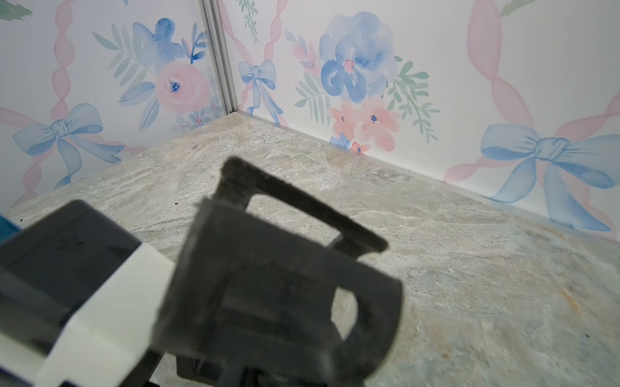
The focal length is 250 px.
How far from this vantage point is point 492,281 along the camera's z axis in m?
0.292

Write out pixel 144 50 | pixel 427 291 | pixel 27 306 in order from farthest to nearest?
pixel 144 50 > pixel 427 291 > pixel 27 306

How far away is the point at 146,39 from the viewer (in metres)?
0.528

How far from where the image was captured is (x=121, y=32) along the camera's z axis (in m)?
0.490

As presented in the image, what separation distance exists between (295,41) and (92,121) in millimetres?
454

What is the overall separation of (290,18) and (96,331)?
22.01 inches

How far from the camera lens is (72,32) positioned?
0.431m

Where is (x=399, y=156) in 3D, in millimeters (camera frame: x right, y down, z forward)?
(164, -65, 484)

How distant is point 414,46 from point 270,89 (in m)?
0.346

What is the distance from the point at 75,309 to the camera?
0.061 metres

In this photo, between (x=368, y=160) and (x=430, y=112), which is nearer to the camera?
(x=430, y=112)

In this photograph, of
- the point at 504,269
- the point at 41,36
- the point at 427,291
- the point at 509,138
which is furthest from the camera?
the point at 41,36

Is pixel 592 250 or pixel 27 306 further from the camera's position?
pixel 592 250

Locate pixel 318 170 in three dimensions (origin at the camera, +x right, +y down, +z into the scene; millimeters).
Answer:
(12, -40, 462)

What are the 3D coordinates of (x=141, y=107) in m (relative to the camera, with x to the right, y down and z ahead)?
(-0.399, -0.189, 0.567)

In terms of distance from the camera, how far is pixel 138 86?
1.793ft

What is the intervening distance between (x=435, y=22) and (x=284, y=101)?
34.2cm

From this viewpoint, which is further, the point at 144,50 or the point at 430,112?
the point at 144,50

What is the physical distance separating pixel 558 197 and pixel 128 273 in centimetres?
48.8

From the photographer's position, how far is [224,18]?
0.603 meters

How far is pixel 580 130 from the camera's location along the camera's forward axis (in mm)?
322

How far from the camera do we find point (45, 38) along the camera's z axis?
40.7cm

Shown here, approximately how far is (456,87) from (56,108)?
701 millimetres
